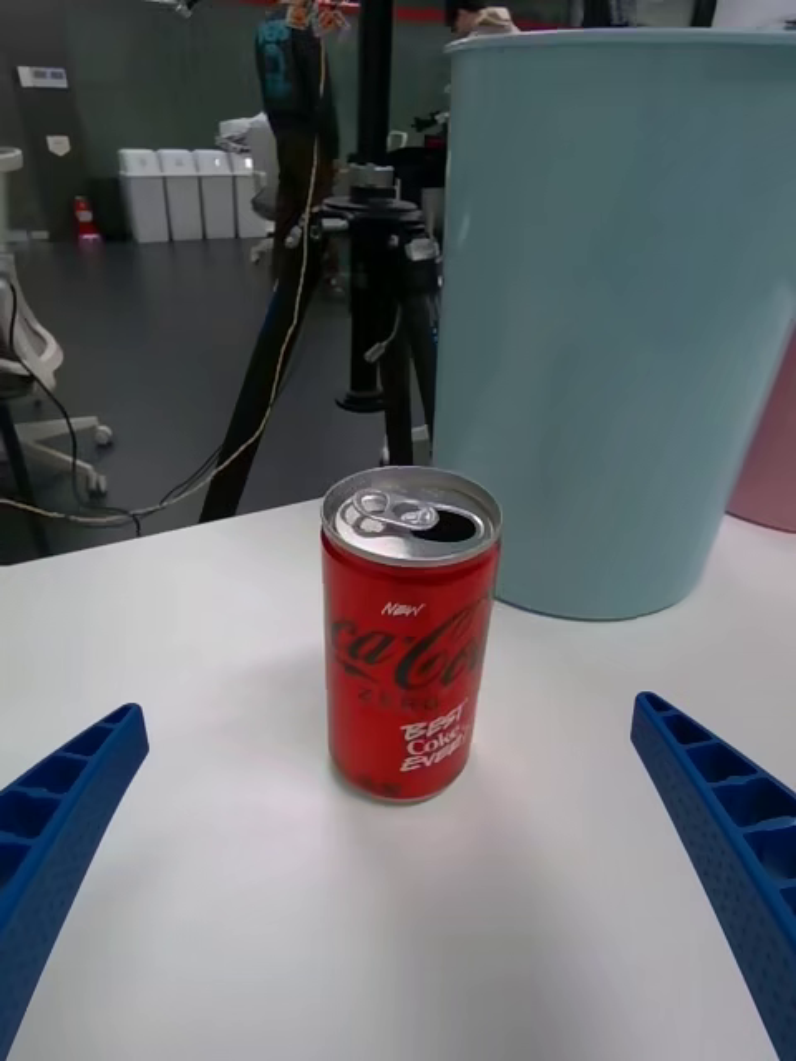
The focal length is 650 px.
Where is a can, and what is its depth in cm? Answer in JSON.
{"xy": [410, 634], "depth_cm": 17.7}
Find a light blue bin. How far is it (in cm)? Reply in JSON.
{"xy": [622, 317], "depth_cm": 22.7}
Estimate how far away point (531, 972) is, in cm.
17.2
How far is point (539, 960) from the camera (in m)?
0.175
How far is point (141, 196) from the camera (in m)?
5.379
